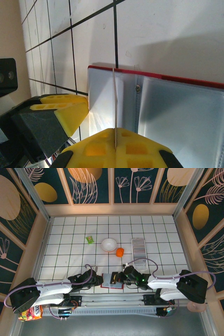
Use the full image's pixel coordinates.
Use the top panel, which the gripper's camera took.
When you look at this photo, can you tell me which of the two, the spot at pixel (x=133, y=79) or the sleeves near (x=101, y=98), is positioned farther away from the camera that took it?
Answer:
The sleeves near (x=101, y=98).
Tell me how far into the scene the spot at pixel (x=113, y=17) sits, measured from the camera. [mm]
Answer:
137 millimetres.
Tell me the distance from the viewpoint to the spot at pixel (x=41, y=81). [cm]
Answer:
39.4 centimetres.
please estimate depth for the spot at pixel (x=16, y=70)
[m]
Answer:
0.180 metres.
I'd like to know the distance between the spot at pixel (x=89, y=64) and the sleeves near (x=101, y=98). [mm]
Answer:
57 millimetres.
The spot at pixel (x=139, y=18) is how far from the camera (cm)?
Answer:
11.4 centimetres.
